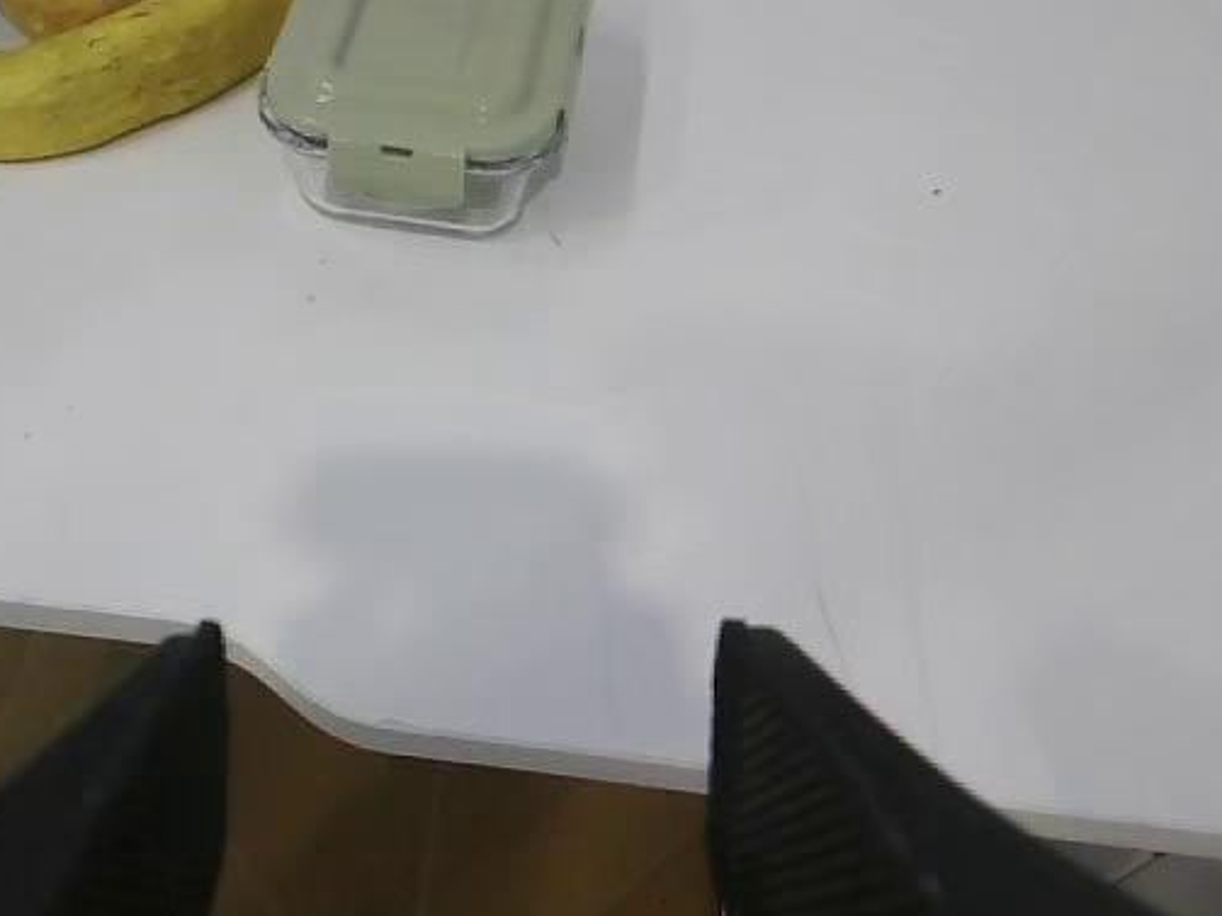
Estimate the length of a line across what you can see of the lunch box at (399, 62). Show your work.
True span: about 10.2 cm
Edges: (276, 42), (573, 90)
Apparent span = sqrt((573 - 276)^2 + (90 - 42)^2) = 301 px
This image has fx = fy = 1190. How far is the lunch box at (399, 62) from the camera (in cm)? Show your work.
Depth = focal length * true span / apparent span = 1190 * 10.2 / 301 = 40.3 cm
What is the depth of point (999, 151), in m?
0.485
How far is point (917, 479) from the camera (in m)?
0.388
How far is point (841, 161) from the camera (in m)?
0.477
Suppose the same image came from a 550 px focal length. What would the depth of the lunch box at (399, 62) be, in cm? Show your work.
Depth = focal length * true span / apparent span = 550 * 10.2 / 301 = 18.6 cm
